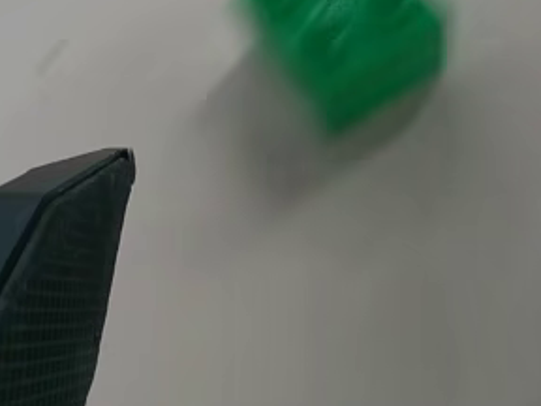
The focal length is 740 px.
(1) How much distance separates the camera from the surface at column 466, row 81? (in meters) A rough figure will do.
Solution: 0.14 meters.
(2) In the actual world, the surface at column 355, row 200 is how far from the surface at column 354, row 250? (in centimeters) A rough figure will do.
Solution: 1 centimeter.
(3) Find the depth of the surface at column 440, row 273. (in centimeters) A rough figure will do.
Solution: 13 centimeters.
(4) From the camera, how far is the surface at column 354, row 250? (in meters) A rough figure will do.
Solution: 0.13 meters.
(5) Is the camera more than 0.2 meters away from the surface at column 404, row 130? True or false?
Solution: False.
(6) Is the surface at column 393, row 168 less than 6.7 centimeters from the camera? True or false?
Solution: False.
